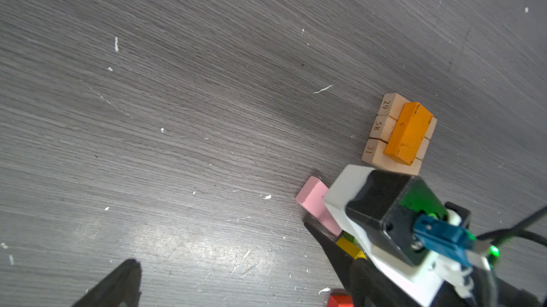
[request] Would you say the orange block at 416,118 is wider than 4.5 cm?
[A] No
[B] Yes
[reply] A
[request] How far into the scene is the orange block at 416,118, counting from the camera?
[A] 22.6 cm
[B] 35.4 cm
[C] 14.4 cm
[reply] A
